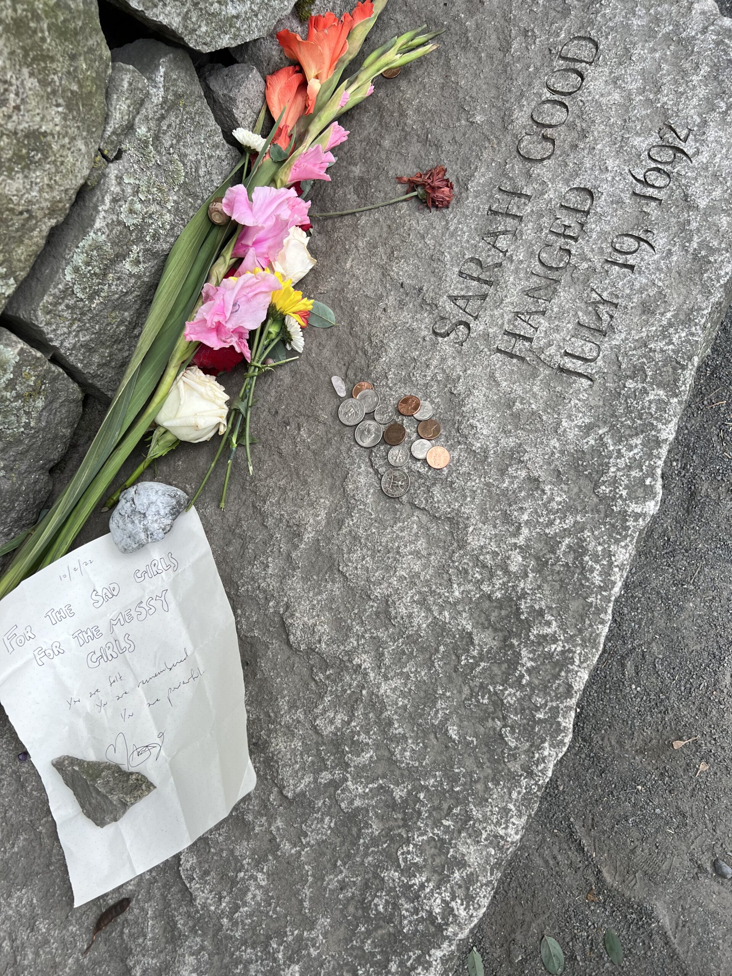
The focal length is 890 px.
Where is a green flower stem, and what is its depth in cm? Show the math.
Position in the image: (117, 459)
Opposite edges: (47, 564), (189, 344)
Apparent span = √((189 − 47)² + (564 − 344)²) = 262 px
Actual span ≈ 22.9 cm
Depth = focal length × actual span ÷ apparent span = 890 × 22.9 ÷ 262 = 77.8 cm
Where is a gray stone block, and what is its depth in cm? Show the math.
Position in the image: (125, 217)
Opposite edges: (69, 369), (187, 56)
Apparent span = √((187 − 69)² + (369 − 56)²) = 335 px
Actual span ≈ 27.8 cm
Depth = focal length × actual span ÷ apparent span = 890 × 27.8 ÷ 335 = 73.9 cm
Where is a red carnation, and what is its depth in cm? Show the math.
Position in the image: (431, 187)
Opposite edges: (397, 177), (454, 195)
Apparent span = √((454 − 397)² + (195 − 177)²) = 60 px
Actual span ≈ 5.4 cm
Depth = focal length × actual span ÷ apparent span = 890 × 5.4 ÷ 60 = 80.1 cm
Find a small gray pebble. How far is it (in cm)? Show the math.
Position in the image: (145, 514)
Opposite edges: (114, 540), (178, 488)
Apparent span = √((178 − 114)² + (540 − 488)²) = 82 px
Actual span ≈ 7.2 cm
Depth = focal length × actual span ÷ apparent span = 890 × 7.2 ÷ 82 = 78.1 cm
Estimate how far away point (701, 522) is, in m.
1.054
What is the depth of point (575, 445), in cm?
73.7
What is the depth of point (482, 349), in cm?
77.5
